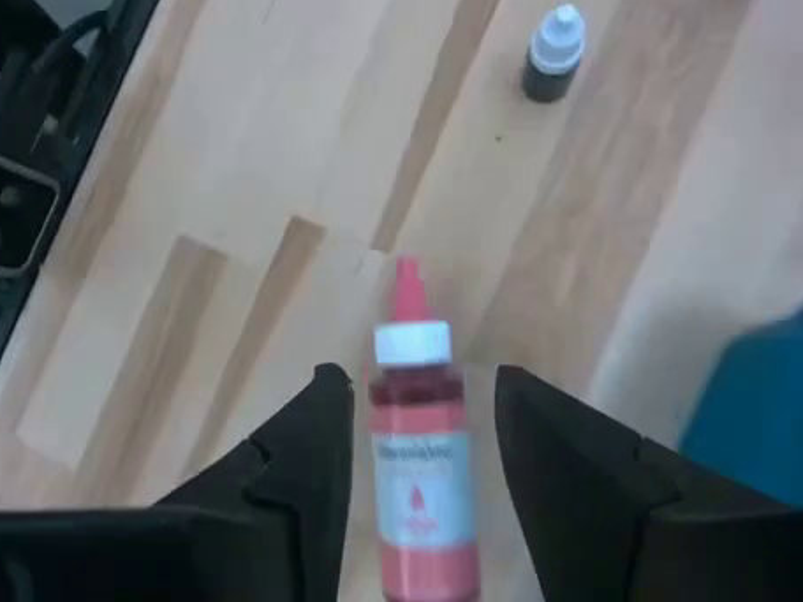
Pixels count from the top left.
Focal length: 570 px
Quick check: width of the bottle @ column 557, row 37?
17 millimeters
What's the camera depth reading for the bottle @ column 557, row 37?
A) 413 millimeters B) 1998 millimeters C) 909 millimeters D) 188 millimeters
D
